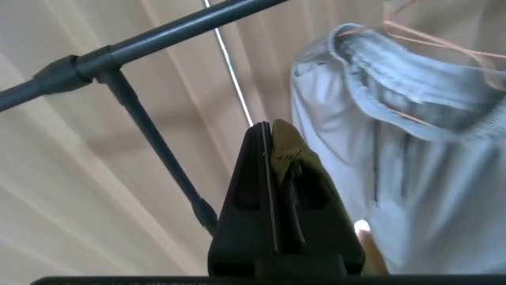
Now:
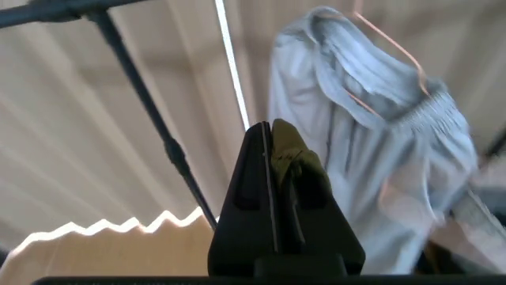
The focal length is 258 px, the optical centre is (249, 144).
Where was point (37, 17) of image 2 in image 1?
[42, 91]
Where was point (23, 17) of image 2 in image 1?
[29, 94]
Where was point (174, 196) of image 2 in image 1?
[199, 259]
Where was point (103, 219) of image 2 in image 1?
out of view
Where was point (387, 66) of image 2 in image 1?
[432, 70]
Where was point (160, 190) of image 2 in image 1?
[184, 254]
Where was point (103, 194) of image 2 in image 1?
[123, 270]
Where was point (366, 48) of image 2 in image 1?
[401, 57]
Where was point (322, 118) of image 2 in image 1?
[357, 143]
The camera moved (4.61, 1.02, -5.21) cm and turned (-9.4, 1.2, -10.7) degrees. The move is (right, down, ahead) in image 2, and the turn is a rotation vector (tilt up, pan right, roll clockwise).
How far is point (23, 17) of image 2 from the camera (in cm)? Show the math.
Match in image 1: (29, 94)
Lens distortion: small
With the camera's turn undone = (29, 94) rotated by (9.4, -1.2, 10.7) degrees = (24, 2)
Shift in y = 2 - 17 = -15 px
Pixels from centre = 2 - 144 = -142 px
Depth = (focal length * move down - pixels from centre * move ahead) / shift = (258 * 1.02 - (-142) * (-5.21)) / (-15) = (263.16 - 739.82) / (-15) = -476.66 / (-15) = 31.8 cm
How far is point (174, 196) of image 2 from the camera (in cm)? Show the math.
Match in image 1: (199, 259)
Lens distortion: small
With the camera's turn undone = (199, 259) rotated by (9.4, -1.2, 10.7) degrees = (181, 201)
Shift in x = 181 - 174 = 7 px, too small to triangulate
Depth ~ 119.7 cm
